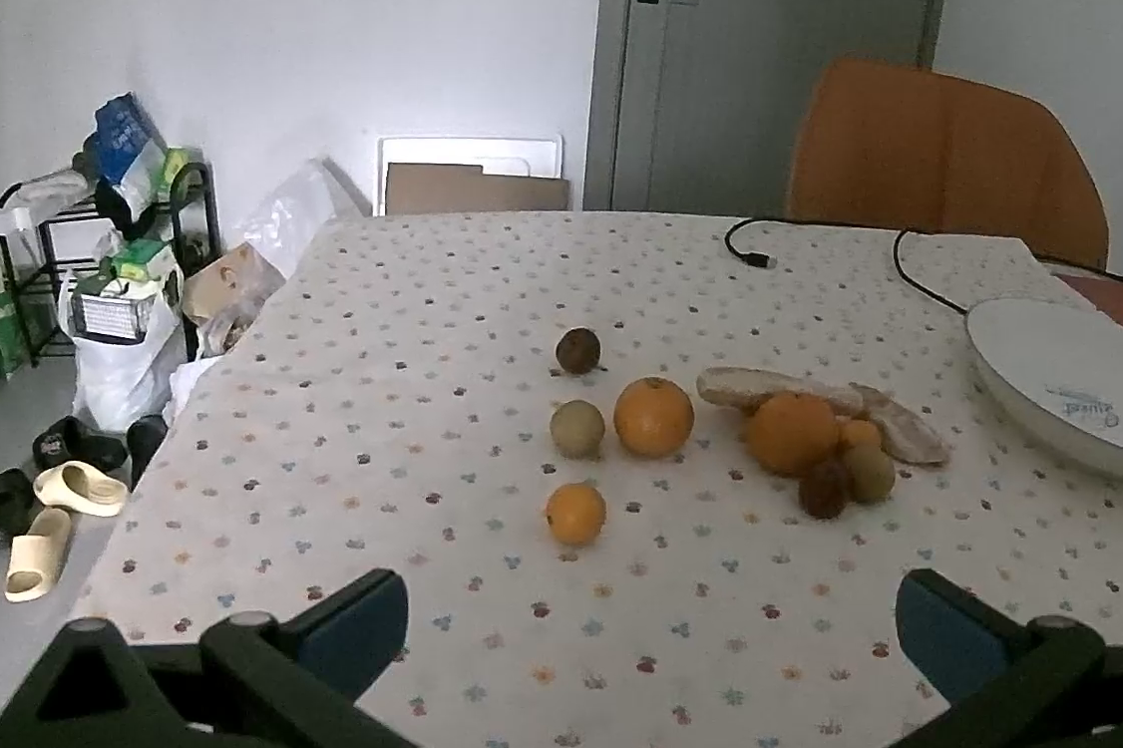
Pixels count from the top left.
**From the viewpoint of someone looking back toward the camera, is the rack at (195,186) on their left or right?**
right

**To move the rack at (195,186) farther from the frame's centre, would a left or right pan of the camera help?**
right

